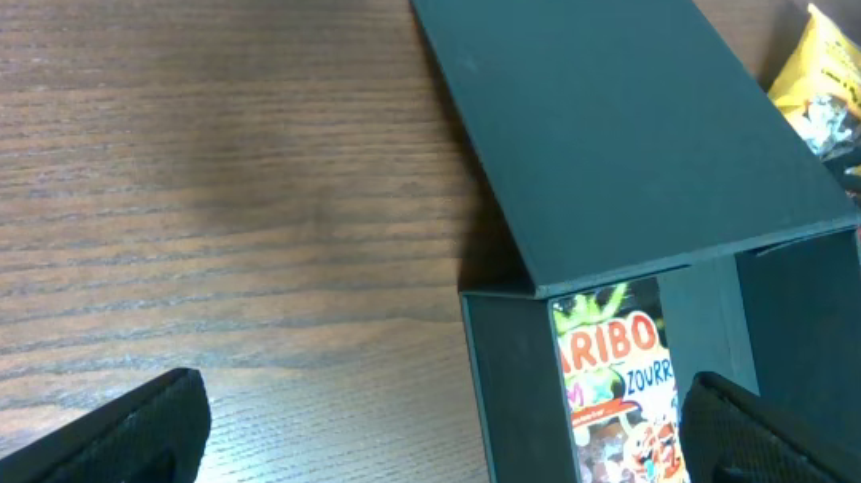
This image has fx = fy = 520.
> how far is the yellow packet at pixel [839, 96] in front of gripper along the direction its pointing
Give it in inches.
11.1 inches
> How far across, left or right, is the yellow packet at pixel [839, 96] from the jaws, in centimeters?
right by 27.4 centimeters
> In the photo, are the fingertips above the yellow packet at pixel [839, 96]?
no
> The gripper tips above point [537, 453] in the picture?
yes
